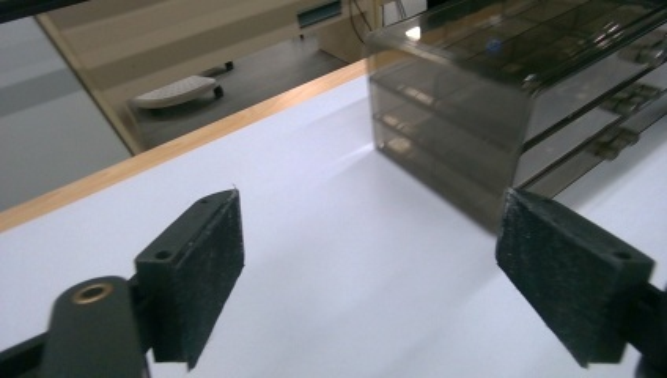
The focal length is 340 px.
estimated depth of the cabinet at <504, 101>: 6.6 in
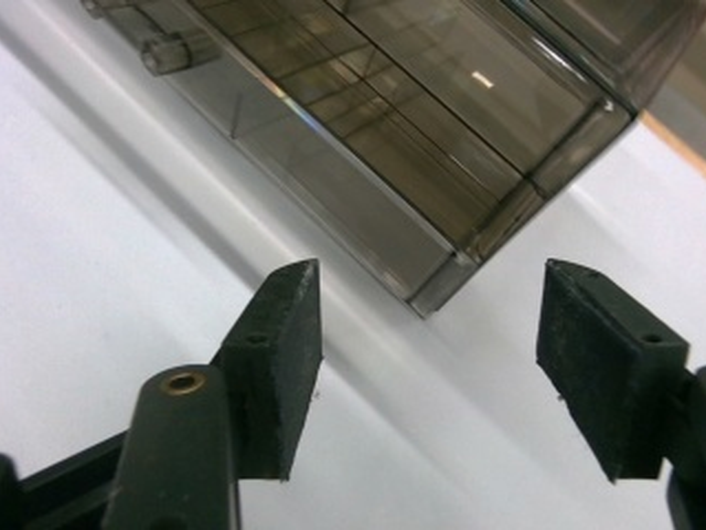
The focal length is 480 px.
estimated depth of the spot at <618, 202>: 10.6 in
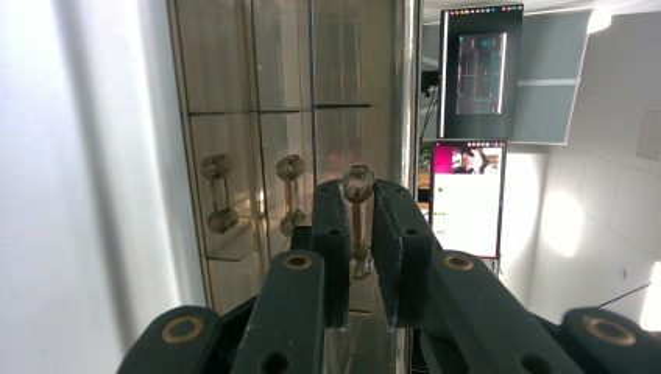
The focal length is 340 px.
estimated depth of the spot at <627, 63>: 101.8 in
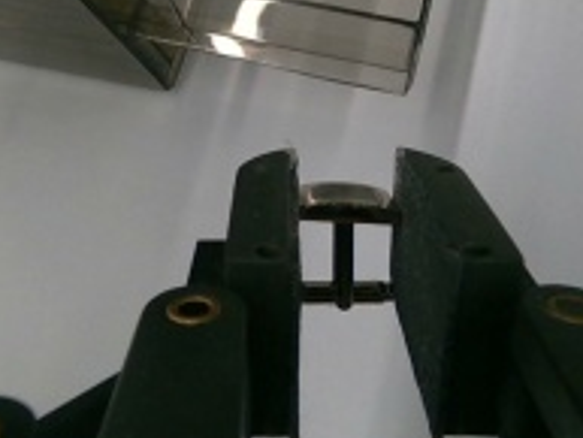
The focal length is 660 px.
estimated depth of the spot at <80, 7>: 6.5 in
